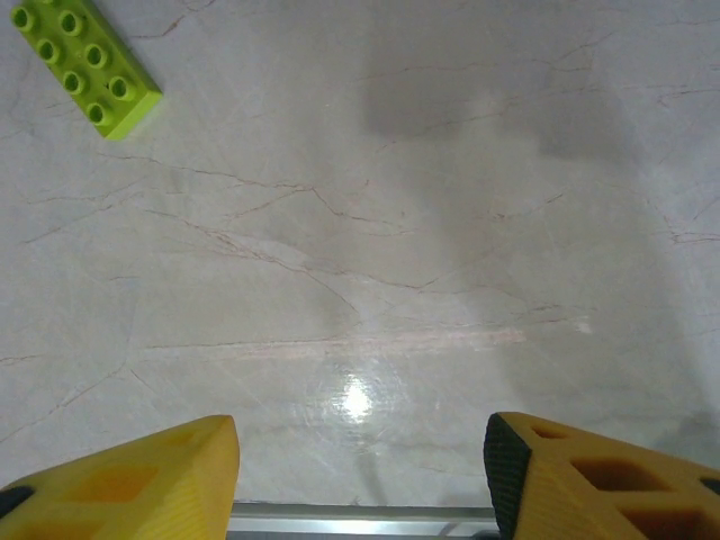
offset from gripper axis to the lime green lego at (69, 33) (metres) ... left: 0.12, up: 0.08
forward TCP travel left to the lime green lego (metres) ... 0.13
